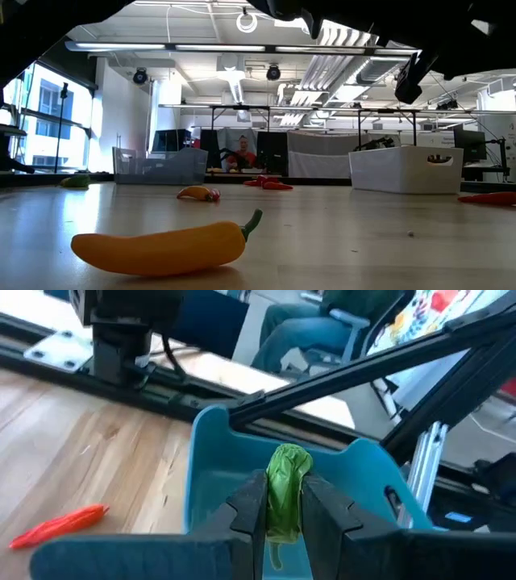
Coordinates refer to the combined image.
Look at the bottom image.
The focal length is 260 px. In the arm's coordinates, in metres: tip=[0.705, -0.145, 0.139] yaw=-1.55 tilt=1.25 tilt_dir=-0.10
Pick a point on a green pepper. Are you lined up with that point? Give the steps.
Green pepper: at (287, 487)
Going straight down, the gripper lands at: (283, 482)
Error right in the picture: about -0.003 m
Error up in the picture: about -0.011 m
Picture right, in the arm's axes = (cos(yaw), sin(yaw)) = (cos(-1.55), sin(-1.55)) = (0.021, -1.000)
Picture up, in the arm's axes = (-sin(yaw), cos(yaw)) = (1.000, 0.021)
Move = error right * picture right + error up * picture up = -0.003 * (0.021, -1.000) + (-0.011) * (1.000, 0.021) = (-0.011, 0.003) m
Goal = tip + move = (0.705, -0.145) + (-0.011, 0.003) = (0.694, -0.142) m
Distance to move = sqrt((-0.011)^2 + 0.003^2) = 0.011 m
Lined up (within 0.02 m)? 0.011 < 0.02, so yes
